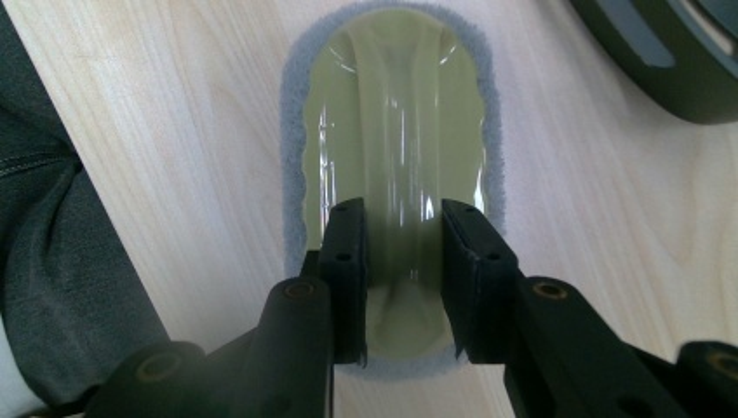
The depth of the grey sleeve at (61, 262) is 24.4 cm.
The camera sees the surface at (42, 20) at a depth of 15.9 cm.
The camera sees the surface at (634, 333) at a depth of 17.7 cm.
From where the picture was taken, the surface at (39, 192) is about 26.0 cm away.
The estimated depth of the surface at (589, 26) from the camera is 15.0 cm.
The range from the camera to the surface at (248, 103) is 16.3 cm.
